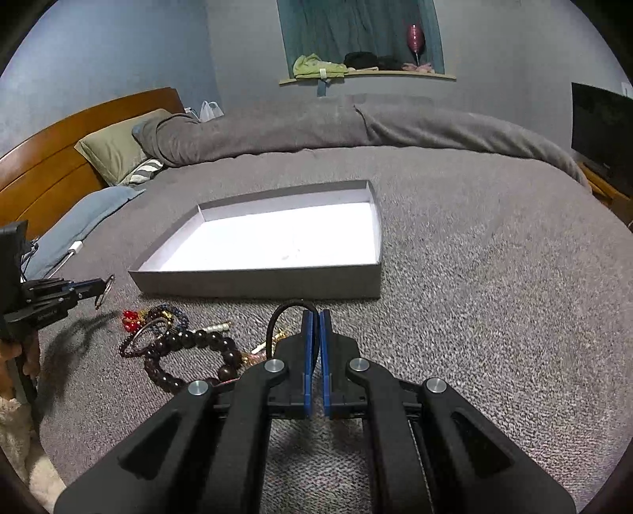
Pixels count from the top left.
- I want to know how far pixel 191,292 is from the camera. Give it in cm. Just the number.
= 23.3
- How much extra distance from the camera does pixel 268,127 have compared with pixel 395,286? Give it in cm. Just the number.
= 54.7
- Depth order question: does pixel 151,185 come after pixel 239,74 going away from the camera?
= no
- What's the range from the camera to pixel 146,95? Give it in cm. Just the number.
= 108.8
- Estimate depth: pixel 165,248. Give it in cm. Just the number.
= 31.4
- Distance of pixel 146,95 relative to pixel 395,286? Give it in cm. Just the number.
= 189.0
